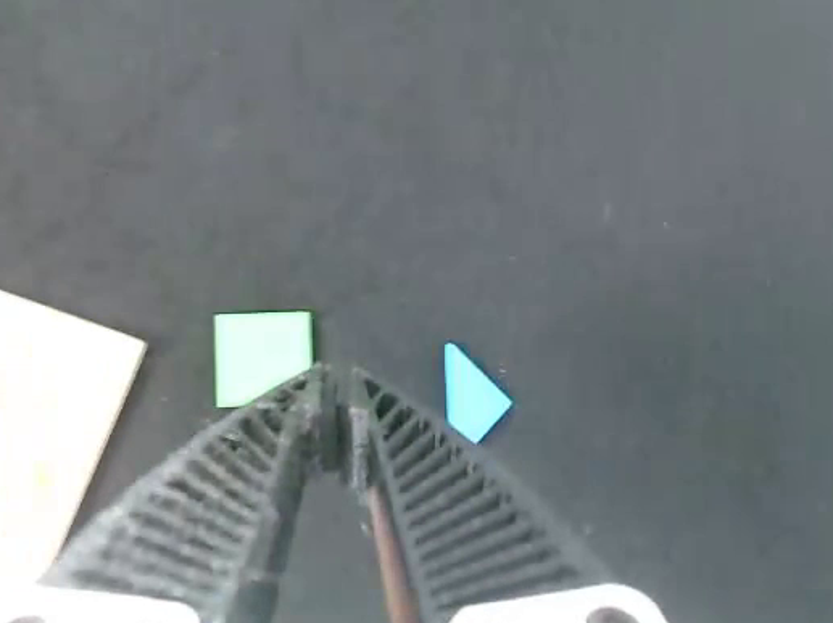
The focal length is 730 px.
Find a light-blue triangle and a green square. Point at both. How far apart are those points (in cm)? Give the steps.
Light-blue triangle: pixel (477, 401), depth ≈ 30.0 cm
Green square: pixel (261, 348), depth ≈ 28.5 cm
Offset across the image ≈ 8.9 cm
Depth offset = 30.0 − 28.5 = 1.5 cm
Total distance = √(offset across the image² + depth offset²) = √(8.9² + 1.5²) = 9.0 cm
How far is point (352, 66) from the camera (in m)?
0.31
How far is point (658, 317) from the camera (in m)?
0.32
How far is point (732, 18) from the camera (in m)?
0.34
